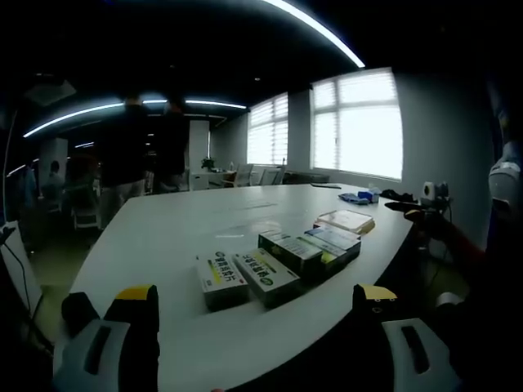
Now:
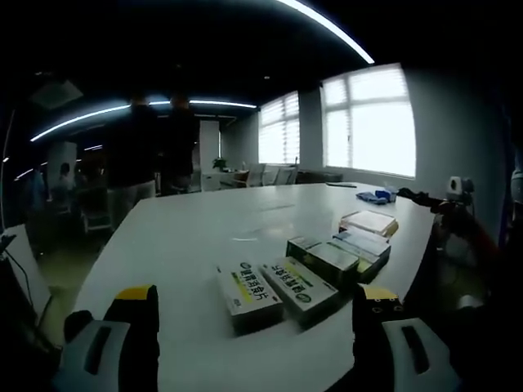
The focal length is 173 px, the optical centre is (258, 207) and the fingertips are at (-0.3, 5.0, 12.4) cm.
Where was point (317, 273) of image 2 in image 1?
[283, 263]
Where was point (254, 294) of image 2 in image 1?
[224, 277]
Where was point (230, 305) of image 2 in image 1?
[203, 286]
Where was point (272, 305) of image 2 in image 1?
[238, 286]
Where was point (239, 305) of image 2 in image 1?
[210, 284]
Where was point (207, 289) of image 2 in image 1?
[187, 275]
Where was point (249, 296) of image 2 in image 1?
[220, 278]
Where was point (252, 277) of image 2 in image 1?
[224, 263]
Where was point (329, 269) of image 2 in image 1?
[293, 258]
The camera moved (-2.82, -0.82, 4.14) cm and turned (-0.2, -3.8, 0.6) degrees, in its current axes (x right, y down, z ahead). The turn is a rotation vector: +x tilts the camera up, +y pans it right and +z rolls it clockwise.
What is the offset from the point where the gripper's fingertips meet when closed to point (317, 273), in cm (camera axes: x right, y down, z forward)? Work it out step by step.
Same point in image 1: (283, 263)
Lens distortion: too large to triangulate
Depth ≈ 24.2 cm
Right of the camera ≈ 9.0 cm
Down from the camera ≈ 10.2 cm
Offset = (right, down, depth) - fingertips = (9.0, 10.2, 24.2) - (-0.3, 5.0, 12.4) = (9.3, 5.2, 11.8) cm
Between the fingers? no
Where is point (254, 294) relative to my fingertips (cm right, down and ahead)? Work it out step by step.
Same point in image 1: (224, 277)
Lens distortion: too large to triangulate
Depth ≈ 20.3 cm
Right of the camera ≈ -0.5 cm
Down from the camera ≈ 11.2 cm
Offset = (right, down, depth) - fingertips = (-0.5, 11.2, 20.3) - (-0.3, 5.0, 12.4) = (-0.2, 6.2, 7.9) cm
Between the fingers? no
